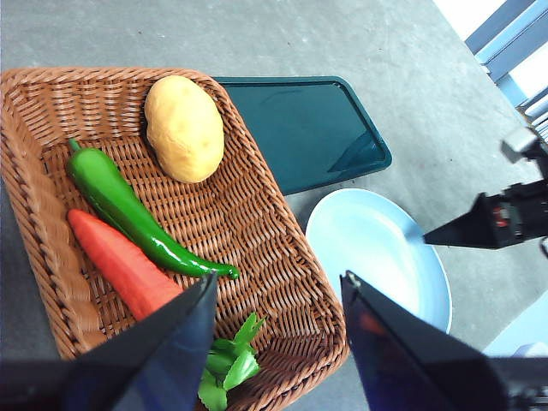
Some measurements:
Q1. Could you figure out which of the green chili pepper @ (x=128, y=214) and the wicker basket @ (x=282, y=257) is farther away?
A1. the wicker basket

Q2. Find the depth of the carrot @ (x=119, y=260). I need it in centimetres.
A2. ~28 cm

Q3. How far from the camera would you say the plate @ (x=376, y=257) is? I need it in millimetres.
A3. ~463 mm

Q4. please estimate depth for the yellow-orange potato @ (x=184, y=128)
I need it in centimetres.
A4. ~32 cm

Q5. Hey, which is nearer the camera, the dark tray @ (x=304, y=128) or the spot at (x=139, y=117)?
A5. the spot at (x=139, y=117)

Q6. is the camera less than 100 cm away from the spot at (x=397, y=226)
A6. yes

